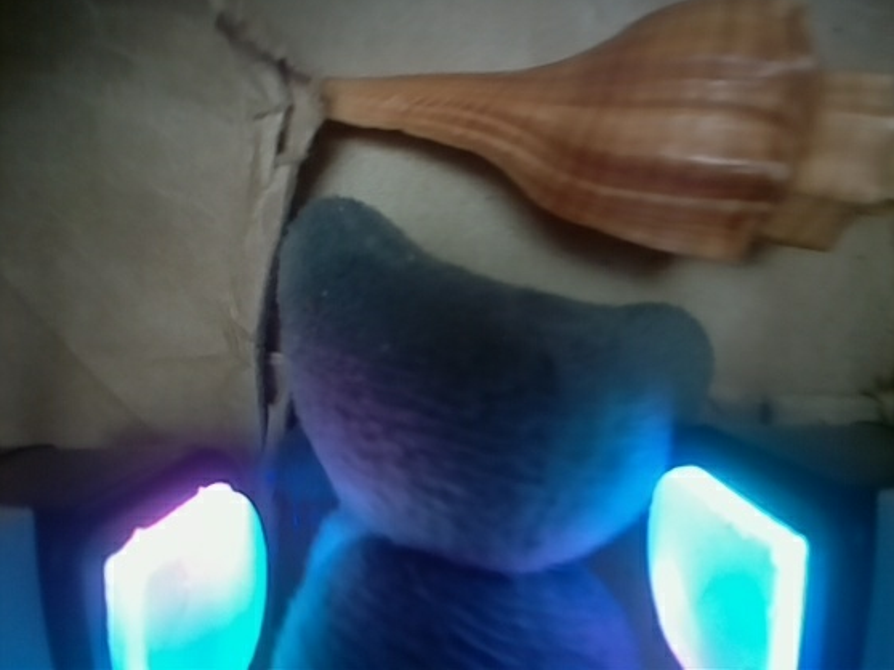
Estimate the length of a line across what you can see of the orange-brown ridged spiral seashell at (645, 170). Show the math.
Actual size ≈ 2.5 cm
Edges: (629, 26), (655, 249)
Size in pixels = √((655 − 629)² + (249 − 26)²) = 225 px
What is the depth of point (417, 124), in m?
0.070
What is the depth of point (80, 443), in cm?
7.9
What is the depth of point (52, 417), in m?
0.079
